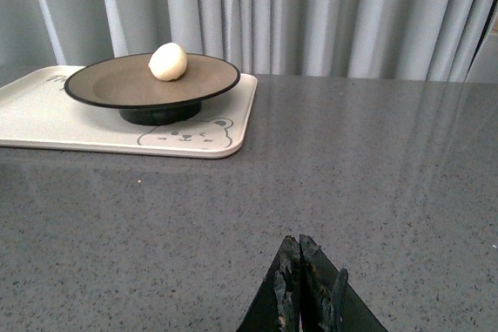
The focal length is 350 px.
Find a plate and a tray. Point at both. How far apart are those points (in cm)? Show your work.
Plate: pixel (123, 84), depth ~ 50.2 cm
Tray: pixel (30, 112), depth ~ 48.4 cm
Gap across the image ~ 13.3 cm
Depth gap = 50.2 - 48.4 = 1.8 cm
Straight-line distance = sqrt(gap across the image**2 + depth gap**2) = sqrt(13.3**2 + 1.8**2) = 13.4 cm
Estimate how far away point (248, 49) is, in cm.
64.5
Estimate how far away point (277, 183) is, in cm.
35.5
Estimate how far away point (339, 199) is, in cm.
33.5
